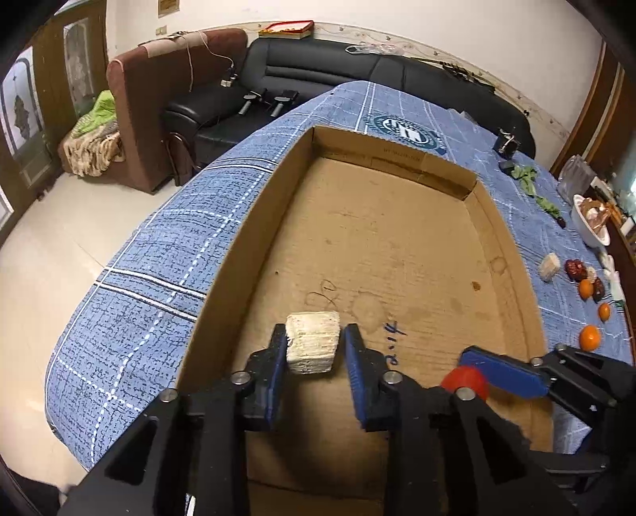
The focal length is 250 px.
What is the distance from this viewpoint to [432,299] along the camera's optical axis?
0.522ft

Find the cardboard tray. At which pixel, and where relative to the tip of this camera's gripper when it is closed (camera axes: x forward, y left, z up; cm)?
[398,246], offset (5.5, -6.4, 5.1)

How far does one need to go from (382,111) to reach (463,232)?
331mm

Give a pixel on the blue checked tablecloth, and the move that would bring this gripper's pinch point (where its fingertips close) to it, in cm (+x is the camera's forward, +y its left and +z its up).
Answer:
[191, 238], offset (3.0, 9.1, 5.5)

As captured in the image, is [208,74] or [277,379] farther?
[208,74]

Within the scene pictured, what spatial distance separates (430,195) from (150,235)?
0.28 metres

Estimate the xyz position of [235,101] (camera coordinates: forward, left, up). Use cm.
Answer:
(104.7, 44.3, 90.0)

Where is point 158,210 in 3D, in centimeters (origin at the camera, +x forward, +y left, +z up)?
(18.0, 14.1, 5.0)

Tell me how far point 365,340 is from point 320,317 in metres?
0.04

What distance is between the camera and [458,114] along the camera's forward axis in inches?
28.78

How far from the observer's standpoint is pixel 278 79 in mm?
1097

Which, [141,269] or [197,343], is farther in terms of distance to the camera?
[141,269]

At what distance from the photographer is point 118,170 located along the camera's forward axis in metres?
1.11

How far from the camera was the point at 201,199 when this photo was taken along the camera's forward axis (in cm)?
18.5

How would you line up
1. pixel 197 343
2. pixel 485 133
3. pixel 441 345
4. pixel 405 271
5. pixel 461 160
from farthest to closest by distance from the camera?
pixel 485 133 > pixel 461 160 > pixel 405 271 > pixel 441 345 > pixel 197 343

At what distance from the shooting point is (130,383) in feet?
0.32

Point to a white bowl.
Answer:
(588, 228)

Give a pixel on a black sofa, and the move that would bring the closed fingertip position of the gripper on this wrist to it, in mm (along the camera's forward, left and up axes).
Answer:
(358,76), offset (871, -221, 1059)

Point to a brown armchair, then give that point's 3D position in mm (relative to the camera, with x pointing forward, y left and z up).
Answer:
(159, 103), at (875, 835, 867)

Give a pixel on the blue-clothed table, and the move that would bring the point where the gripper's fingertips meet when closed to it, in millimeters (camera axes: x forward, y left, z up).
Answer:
[167,246], offset (22, 108, 50)

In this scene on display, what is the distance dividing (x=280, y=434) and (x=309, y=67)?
1.52m

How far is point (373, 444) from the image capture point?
0.329 ft

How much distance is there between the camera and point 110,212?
44.19 inches
